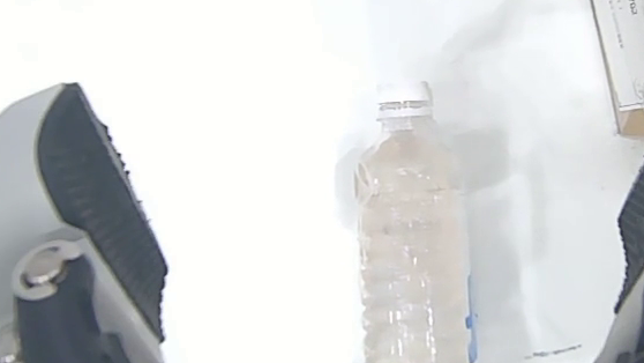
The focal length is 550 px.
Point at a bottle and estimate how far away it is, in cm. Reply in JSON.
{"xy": [411, 201], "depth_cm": 31.2}
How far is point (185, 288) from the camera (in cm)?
33.6
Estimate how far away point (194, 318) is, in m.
0.34
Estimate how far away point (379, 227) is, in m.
0.31
